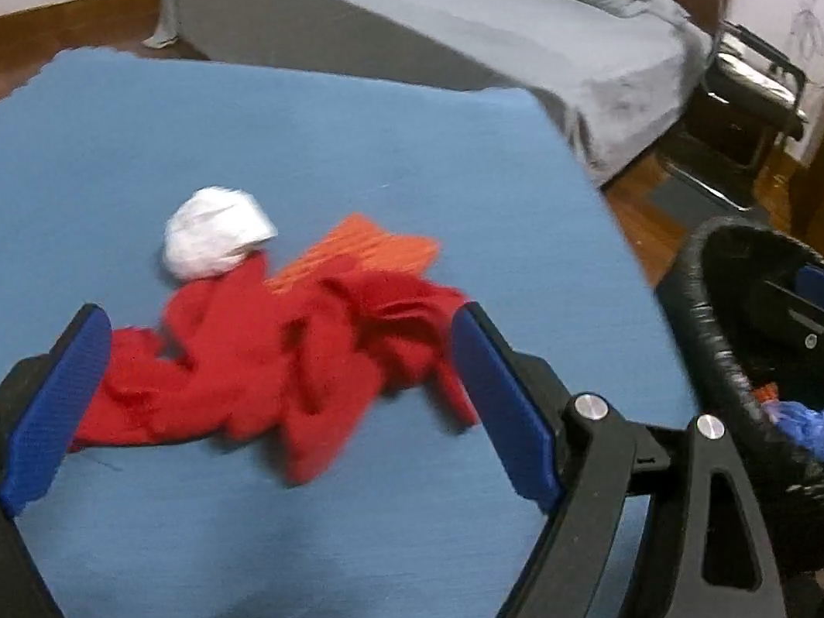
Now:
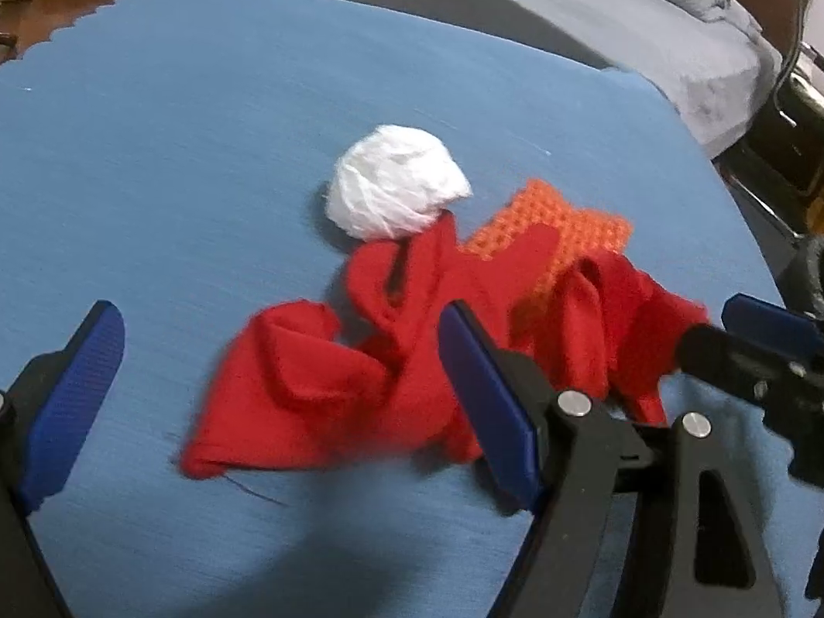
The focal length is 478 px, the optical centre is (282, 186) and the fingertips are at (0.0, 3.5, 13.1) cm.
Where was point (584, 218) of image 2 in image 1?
[392, 244]
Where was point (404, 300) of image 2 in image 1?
[203, 323]
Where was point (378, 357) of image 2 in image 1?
[184, 365]
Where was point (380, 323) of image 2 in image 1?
[183, 341]
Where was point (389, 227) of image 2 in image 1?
[204, 269]
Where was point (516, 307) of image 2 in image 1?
[291, 323]
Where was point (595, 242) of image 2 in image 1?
[394, 265]
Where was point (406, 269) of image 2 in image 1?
[212, 300]
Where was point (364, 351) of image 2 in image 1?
[176, 361]
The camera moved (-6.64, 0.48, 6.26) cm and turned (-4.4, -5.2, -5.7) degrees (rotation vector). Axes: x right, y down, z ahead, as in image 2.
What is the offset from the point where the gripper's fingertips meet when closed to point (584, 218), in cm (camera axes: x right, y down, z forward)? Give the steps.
Same point in image 1: (392, 244)
Lens distortion: too large to triangulate
Depth ~ 20.7 cm
Right of the camera ~ 15.3 cm
Down from the camera ~ 1.6 cm
From the fingertips = (right, down, depth) - fingertips = (15.3, 1.6, 20.7) - (0.0, 3.5, 13.1) = (15.3, -1.9, 7.6) cm
Would closing now pinch that exact spot? no
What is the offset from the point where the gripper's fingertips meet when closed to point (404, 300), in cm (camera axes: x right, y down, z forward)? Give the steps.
Same point in image 1: (203, 323)
Lens distortion: small
With the camera's turn undone = (203, 323) rotated by (4.4, 5.2, 5.7) degrees = (237, 277)
Shift in x = 237 - 404 = -167 px
Pixels from centre = 237 - 282 = -45 px
Depth = (focal length * move right - pixels from centre * move ahead) / shift = (478 * (-6.64) - (-45) * 6.26) / (-167) = (-3173.92 - (-281.7)) / (-167) = -2892.22 / (-167) = 17.3 cm
Right of the camera ~ 4.6 cm
Down from the camera ~ 4.3 cm
From the fingertips = (right, down, depth) - fingertips = (4.6, 4.3, 17.3) - (0.0, 3.5, 13.1) = (4.6, 0.8, 4.2) cm
Would closing now pinch that exact spot? no
